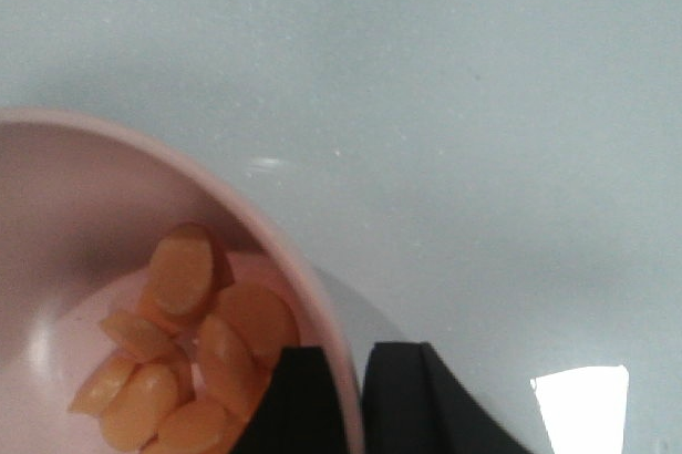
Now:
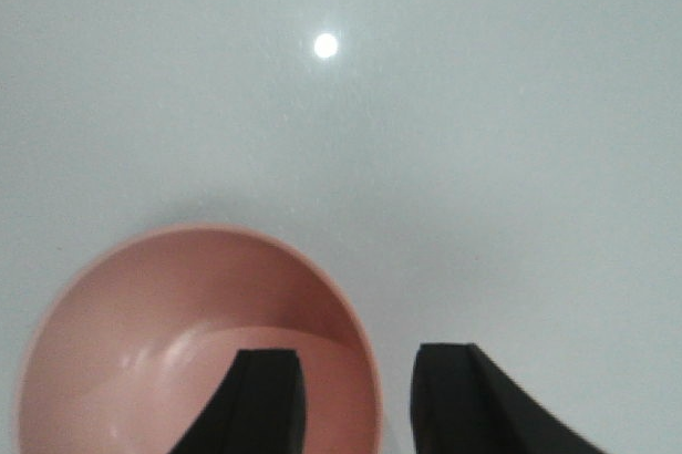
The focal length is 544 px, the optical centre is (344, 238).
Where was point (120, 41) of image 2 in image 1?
out of view
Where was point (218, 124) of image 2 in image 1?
[32, 8]
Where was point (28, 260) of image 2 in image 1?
out of view
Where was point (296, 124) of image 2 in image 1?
out of view
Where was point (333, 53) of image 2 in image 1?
out of view
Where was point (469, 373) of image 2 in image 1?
on the gripper
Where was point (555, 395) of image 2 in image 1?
[649, 269]
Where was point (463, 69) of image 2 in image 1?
out of view
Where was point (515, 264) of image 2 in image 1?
[540, 80]
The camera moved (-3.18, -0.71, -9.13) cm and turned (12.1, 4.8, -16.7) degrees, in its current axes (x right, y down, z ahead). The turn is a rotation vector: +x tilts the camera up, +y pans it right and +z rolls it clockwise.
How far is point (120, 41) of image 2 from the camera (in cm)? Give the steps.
Match in image 1: out of view, so can't triangulate
Estimated depth ≈ 28.6 cm
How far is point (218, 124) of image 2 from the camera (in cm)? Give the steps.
Match in image 1: (32, 8)
Lens distortion: small
Without the rotation = (32, 8) rotated by (-12.1, -4.8, 16.7) degrees = (59, 44)
Shift in x = 59 - 218 = -159 px
Pixels from centre = 59 - 344 = -285 px
Depth = (focal length × move right - pixels from centre × move ahead) / shift = (544 × (-3.18) - (-285) × (-9.13)) / (-159) = (-1729.92 - 2602.05) / (-159) = -4331.97 / (-159) = 27.2 cm
